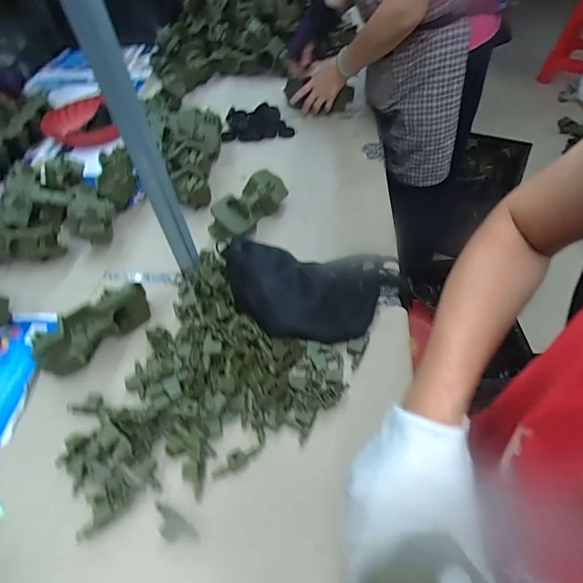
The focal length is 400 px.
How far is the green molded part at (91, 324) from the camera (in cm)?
61.3
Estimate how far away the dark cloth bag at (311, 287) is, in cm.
62.0
